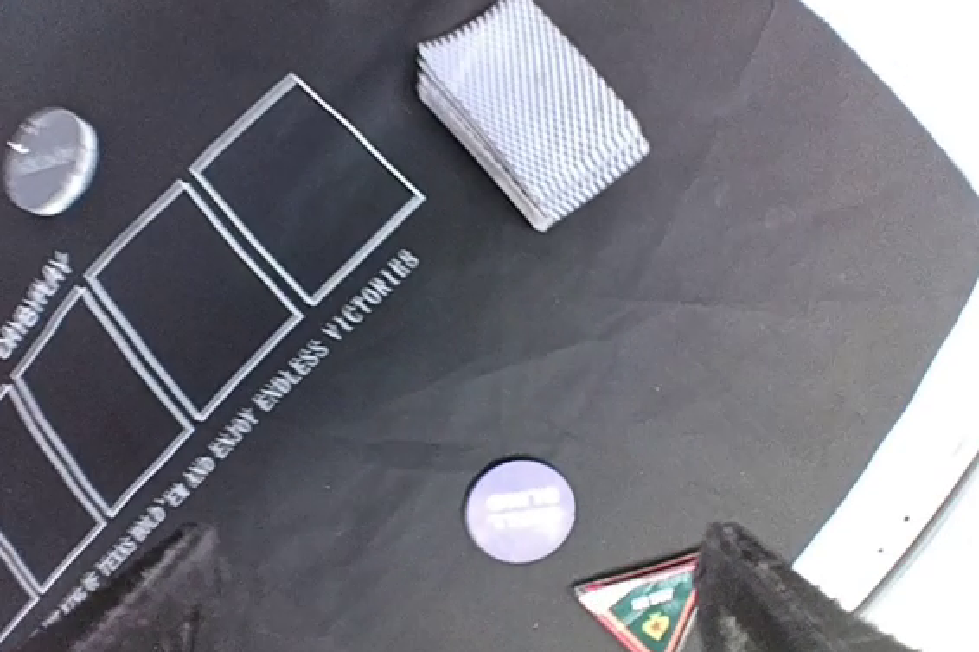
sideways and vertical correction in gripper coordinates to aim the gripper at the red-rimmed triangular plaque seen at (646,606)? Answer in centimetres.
right by 8.5 centimetres / down by 15.3 centimetres
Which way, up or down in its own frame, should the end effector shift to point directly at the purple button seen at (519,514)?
down
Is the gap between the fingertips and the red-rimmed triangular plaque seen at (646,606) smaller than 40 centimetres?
yes
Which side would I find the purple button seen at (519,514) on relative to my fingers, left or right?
right
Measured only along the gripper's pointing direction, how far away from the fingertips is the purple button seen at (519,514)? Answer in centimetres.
10.7 centimetres
